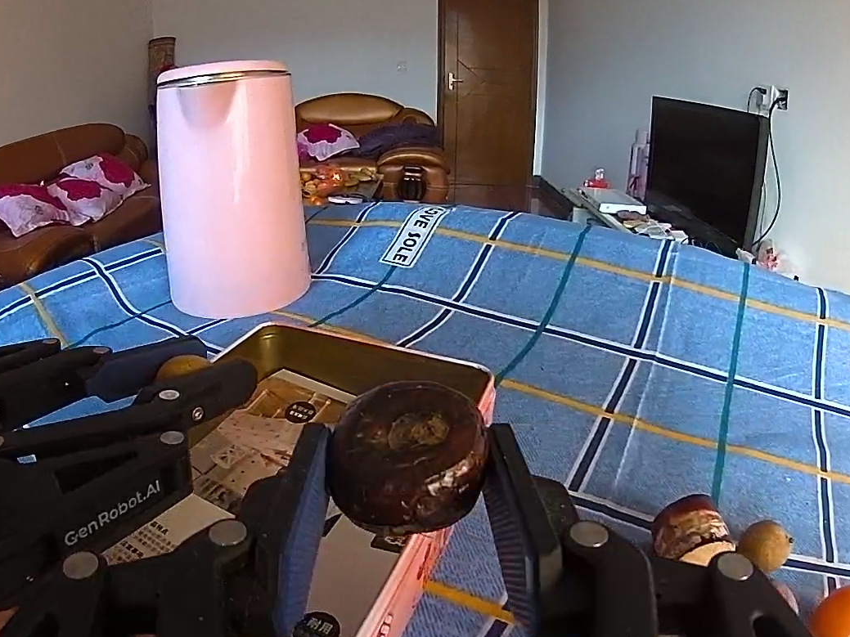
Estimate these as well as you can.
**Question:** In this photo, with respect to the dark brown round fruit near (x=407, y=464), does the cut dark fruit near (x=688, y=526) appear left or right?
A: right
B: left
**Answer:** A

**Question:** Would the dark brown round fruit near (x=407, y=464) be too wide for fingers opened to 7 cm?
A: No
B: Yes
**Answer:** A

**Question:** Which 3D move takes the cut dark fruit near (x=688, y=526) to the small brown fruit near (x=766, y=542), stated as camera left/right, up/down and forward/back distances?
A: 4.4 cm right / 1.4 cm down / 0.8 cm back
B: 4.4 cm left / 1.4 cm down / 0.8 cm back
**Answer:** A

